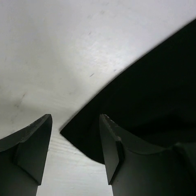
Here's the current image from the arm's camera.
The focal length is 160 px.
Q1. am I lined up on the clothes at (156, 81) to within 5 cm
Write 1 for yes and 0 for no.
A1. 0

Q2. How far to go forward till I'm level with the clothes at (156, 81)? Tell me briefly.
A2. It's 6.2 cm.

